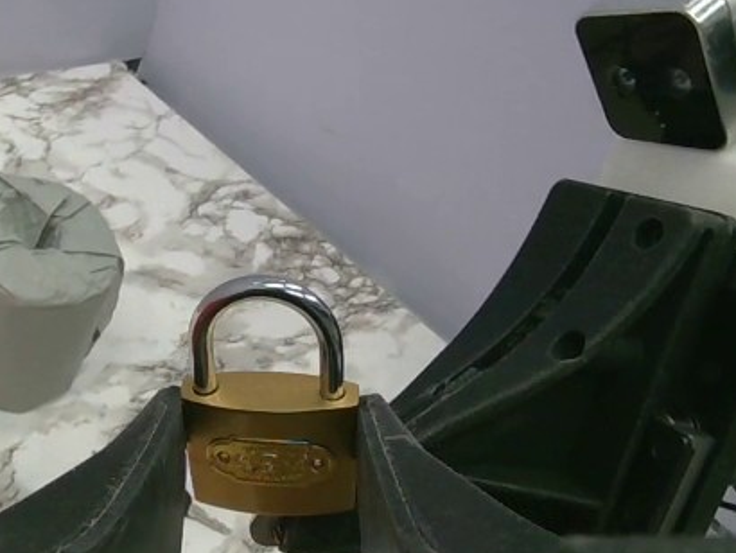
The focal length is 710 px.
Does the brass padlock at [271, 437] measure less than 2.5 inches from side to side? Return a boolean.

True

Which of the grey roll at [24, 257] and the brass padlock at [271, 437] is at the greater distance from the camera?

Between the grey roll at [24, 257] and the brass padlock at [271, 437], the greater distance from the camera belongs to the grey roll.

